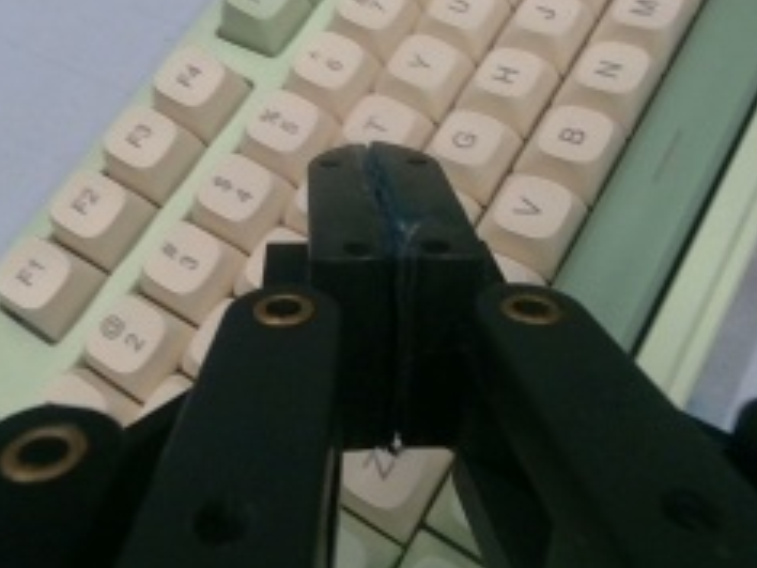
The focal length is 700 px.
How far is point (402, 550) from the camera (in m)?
0.118
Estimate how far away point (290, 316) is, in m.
0.080
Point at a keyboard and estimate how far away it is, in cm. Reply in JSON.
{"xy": [569, 24], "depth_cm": 15.4}
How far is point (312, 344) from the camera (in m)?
0.074
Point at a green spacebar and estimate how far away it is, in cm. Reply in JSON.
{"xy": [639, 226], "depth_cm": 13.0}
